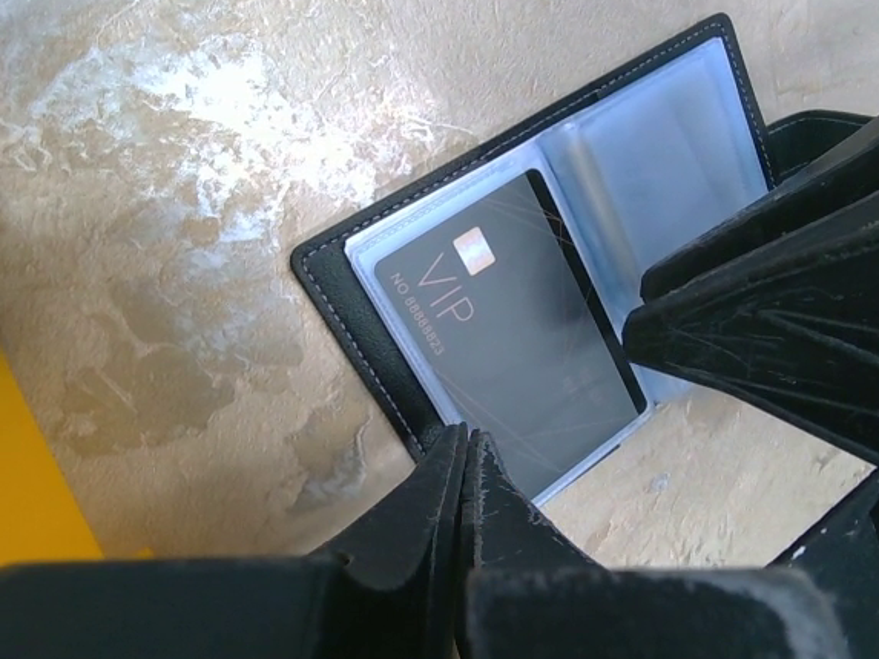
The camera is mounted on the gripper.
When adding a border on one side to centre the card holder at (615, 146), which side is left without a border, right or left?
Left
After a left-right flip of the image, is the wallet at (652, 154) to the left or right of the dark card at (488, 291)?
Left
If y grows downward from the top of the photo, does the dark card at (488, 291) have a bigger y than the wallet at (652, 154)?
Yes
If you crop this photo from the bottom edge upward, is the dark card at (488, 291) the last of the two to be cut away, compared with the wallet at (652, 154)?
No
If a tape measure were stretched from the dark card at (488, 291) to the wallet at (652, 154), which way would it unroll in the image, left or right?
Right
